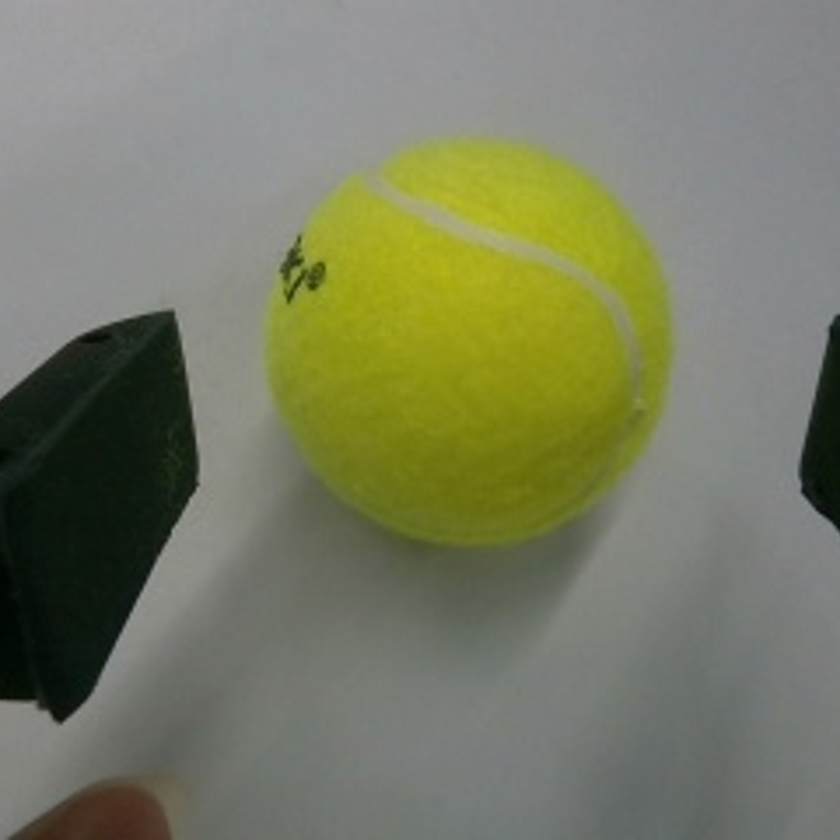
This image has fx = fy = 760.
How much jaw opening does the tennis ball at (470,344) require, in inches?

It measures about 2.4 in.

